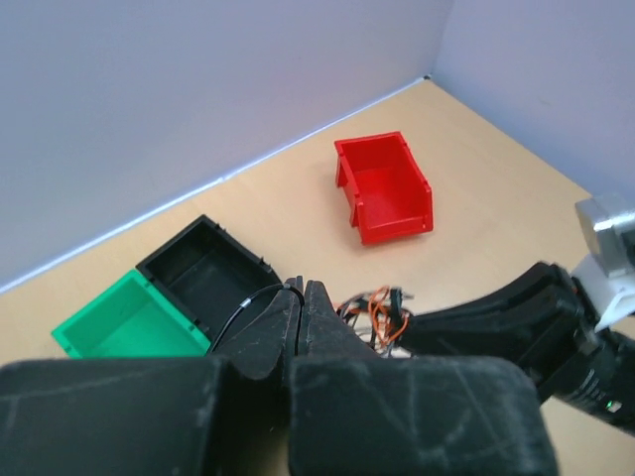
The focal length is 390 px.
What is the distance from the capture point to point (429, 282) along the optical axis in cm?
60.6

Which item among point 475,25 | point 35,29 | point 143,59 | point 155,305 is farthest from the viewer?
point 475,25

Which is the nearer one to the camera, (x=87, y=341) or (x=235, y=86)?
(x=87, y=341)

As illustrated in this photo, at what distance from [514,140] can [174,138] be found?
67.4 cm

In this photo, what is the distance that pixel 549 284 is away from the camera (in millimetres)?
271

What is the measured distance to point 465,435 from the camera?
0.030 m

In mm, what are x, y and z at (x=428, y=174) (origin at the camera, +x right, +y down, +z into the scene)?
(203, -131, 729)

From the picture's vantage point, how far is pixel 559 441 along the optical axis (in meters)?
0.488

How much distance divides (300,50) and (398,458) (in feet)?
2.198

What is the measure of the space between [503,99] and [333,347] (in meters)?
0.865

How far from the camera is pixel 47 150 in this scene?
1.563 ft

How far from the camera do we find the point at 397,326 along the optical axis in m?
0.301

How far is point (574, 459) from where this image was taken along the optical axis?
1.566 feet

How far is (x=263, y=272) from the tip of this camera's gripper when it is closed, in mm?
388

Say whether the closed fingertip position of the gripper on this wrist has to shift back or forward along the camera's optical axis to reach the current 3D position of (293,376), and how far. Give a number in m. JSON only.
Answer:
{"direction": "back", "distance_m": 0.110}

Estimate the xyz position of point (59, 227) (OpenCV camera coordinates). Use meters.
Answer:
(-0.385, -0.024, 0.567)

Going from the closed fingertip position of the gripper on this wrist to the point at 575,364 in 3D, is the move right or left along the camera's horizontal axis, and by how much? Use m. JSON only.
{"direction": "right", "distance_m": 0.168}

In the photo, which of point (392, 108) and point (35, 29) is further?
point (392, 108)

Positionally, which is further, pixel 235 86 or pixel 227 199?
pixel 227 199

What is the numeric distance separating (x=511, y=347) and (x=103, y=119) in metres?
0.523

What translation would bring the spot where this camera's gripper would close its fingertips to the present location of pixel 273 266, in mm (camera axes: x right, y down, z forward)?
(-68, 19, 463)

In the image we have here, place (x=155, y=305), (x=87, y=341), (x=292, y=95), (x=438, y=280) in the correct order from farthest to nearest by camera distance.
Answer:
(x=292, y=95), (x=438, y=280), (x=155, y=305), (x=87, y=341)

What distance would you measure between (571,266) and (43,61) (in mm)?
776

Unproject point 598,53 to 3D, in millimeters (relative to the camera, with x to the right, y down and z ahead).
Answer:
(450, -308, 621)

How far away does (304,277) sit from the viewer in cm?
60.4

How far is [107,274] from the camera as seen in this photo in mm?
595

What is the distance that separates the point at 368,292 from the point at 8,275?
0.536 meters
